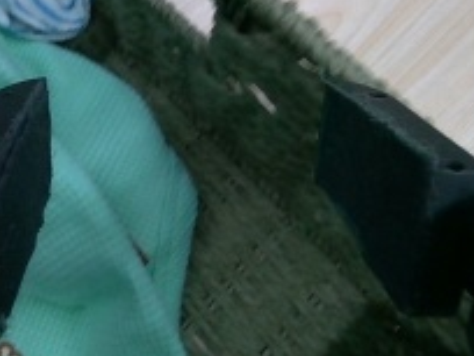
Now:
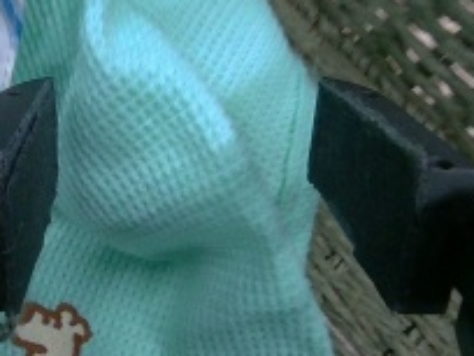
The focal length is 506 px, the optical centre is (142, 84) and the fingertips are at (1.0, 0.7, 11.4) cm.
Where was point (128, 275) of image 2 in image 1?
[53, 319]
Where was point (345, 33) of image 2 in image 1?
[211, 129]
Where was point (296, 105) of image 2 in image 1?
[166, 187]
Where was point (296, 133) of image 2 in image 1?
[166, 207]
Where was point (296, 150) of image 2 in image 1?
[167, 220]
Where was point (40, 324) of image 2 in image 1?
out of view
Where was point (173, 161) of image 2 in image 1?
[70, 232]
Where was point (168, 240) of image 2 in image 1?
[76, 291]
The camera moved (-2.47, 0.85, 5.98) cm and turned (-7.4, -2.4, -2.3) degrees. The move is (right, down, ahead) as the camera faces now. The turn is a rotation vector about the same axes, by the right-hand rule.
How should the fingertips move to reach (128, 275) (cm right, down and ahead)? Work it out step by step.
In image 1: (53, 319)
Lens distortion: small
With the camera's turn undone = (53, 319) rotated by (7.4, 2.4, 2.3) degrees = (71, 239)
Parallax in x = 71 - 128 = -57 px
Pixels from centre = 71 - 142 = -71 px
Depth = (focal length × move right - pixels from centre × move ahead) / parallax = (506 × (-2.47) - (-71) × 5.98) / (-57) = (-1249.82 - (-424.58)) / (-57) = -825.24 / (-57) = 14.5 cm
Right of the camera = (x - centre x) × depth / focal length = (128 - 142) × 14.5 / 506 = -0.4 cm
Down from the camera = (y - centre y) × depth / focal length = (275 - 84) × 14.5 / 506 = 5.5 cm
From the fingertips = (right, down, depth) - fingertips = (-0.4, 5.5, 14.5) - (1.0, 0.7, 11.4) = (-1.4, 4.8, 3.1) cm
If I closed now, would that point be between the fingertips? no
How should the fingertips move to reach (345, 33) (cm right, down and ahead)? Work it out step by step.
In image 1: (211, 129)
Lens distortion: small
With the camera's turn undone = (211, 129) rotated by (7.4, 2.4, 2.3) degrees = (232, 67)
Parallax in x = 232 - 345 = -113 px
Pixels from centre = 232 - 142 = 90 px
Depth = (focal length × move right - pixels from centre × move ahead) / parallax = (506 × (-2.47) - 90 × 5.98) / (-113) = (-1249.82 - 538.2) / (-113) = -1788.02 / (-113) = 15.8 cm
Right of the camera = (x - centre x) × depth / focal length = (345 - 142) × 15.8 / 506 = 6.3 cm
Down from the camera = (y - centre y) × depth / focal length = (33 - 84) × 15.8 / 506 = -1.6 cm
From the fingertips = (right, down, depth) - fingertips = (6.3, -1.6, 15.8) - (1.0, 0.7, 11.4) = (5.3, -2.3, 4.4) cm
If I closed now, would that point be between the fingertips? no
